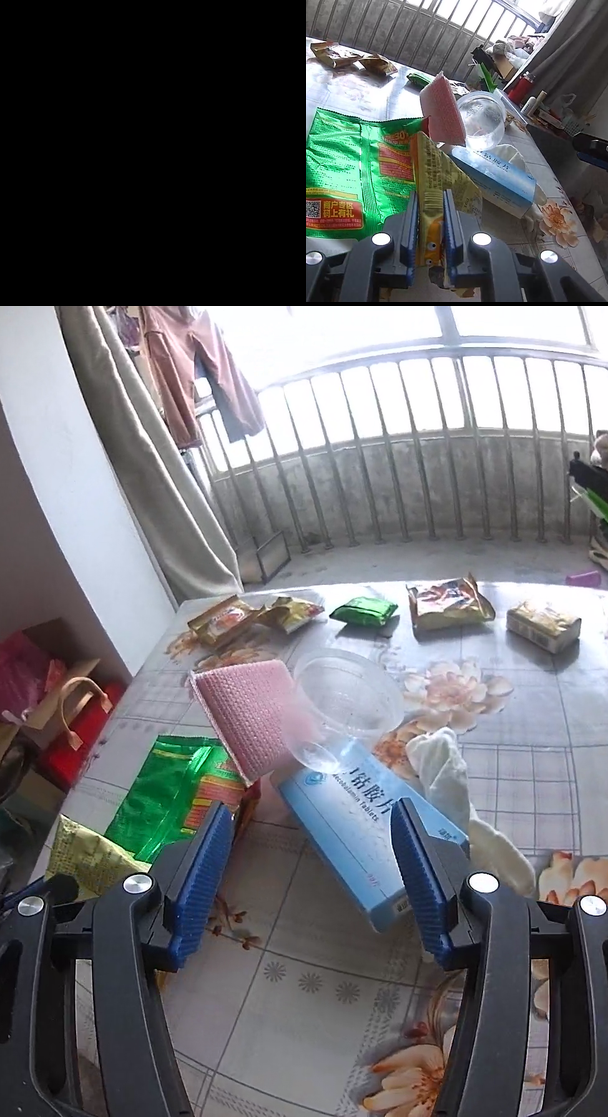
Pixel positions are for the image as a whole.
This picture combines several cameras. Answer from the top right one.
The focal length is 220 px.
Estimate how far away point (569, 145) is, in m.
1.124
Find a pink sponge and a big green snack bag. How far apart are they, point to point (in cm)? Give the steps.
Pink sponge: at (443, 116), depth ≈ 25.6 cm
Big green snack bag: at (341, 176), depth ≈ 20.5 cm
Difference in the image plane ≈ 12.2 cm
Depth difference = 25.6 - 20.5 = 5.1 cm
Total distance = sqrt(difference in the image plane^2 + depth difference^2) = sqrt(12.2^2 + 5.1^2) = 13.2 cm
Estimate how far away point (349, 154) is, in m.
0.240
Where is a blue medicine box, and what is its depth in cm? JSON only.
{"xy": [494, 180], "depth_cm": 26.0}
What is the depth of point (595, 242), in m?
1.033
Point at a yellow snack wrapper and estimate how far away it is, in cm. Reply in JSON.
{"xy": [434, 186], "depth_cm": 11.8}
